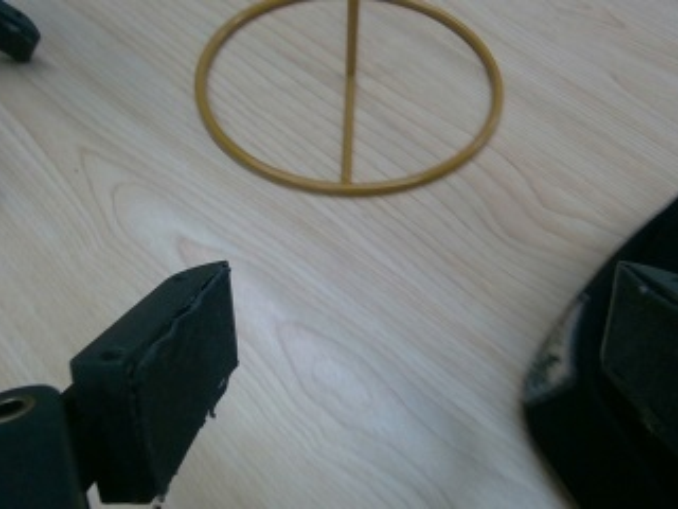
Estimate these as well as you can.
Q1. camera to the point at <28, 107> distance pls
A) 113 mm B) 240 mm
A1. B)

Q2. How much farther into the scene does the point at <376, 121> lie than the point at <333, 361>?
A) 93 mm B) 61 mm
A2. B)

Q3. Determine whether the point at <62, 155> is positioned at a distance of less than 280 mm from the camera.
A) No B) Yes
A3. B)

